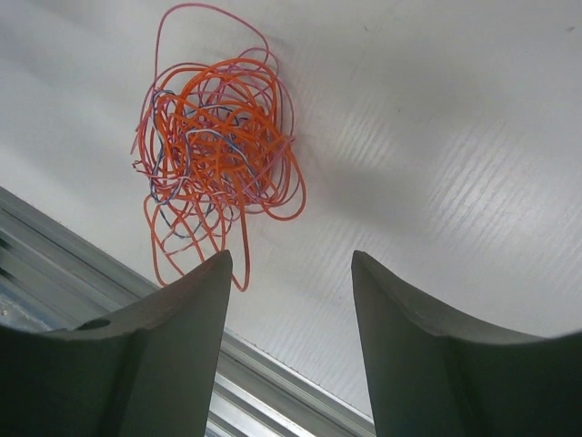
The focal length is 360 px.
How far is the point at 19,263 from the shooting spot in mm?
325

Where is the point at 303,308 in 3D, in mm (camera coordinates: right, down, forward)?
(6, 63, 252)

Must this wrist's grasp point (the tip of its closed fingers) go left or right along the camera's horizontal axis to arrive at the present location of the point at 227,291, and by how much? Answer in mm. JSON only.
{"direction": "left", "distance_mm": 26}

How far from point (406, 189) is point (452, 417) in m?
0.168

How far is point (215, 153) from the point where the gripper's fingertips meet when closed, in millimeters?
100

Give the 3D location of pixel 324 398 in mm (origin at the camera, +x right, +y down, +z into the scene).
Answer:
(22, 133, 263)

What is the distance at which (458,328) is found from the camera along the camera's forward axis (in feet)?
0.248

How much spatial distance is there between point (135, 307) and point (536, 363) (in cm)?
8.4

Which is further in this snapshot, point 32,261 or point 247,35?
point 32,261

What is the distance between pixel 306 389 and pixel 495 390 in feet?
0.784

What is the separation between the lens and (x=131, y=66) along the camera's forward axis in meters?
0.252

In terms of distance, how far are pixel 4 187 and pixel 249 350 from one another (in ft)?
0.855

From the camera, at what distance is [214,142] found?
21.1 centimetres

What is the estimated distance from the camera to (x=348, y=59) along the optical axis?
21.3 centimetres

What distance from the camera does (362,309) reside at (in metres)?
0.133

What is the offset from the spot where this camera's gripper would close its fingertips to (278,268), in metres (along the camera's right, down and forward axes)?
(-0.010, 0.017, 0.102)

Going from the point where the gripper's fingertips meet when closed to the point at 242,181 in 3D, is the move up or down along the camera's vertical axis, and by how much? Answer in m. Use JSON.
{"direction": "up", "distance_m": 0.041}

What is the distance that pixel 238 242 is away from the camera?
256 mm

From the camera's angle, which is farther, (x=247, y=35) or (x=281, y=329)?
(x=281, y=329)

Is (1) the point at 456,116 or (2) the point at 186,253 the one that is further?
(2) the point at 186,253

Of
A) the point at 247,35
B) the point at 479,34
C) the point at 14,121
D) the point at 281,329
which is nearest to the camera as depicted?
the point at 479,34

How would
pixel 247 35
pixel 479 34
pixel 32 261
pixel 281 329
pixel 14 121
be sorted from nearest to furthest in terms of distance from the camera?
pixel 479 34 → pixel 247 35 → pixel 281 329 → pixel 14 121 → pixel 32 261

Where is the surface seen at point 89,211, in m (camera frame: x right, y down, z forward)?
(-0.168, -0.006, 0.289)

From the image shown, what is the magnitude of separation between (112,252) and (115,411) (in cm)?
25.9

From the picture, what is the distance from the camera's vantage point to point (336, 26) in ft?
0.693

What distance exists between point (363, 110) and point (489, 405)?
18.8 centimetres

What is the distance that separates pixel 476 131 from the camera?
0.202m
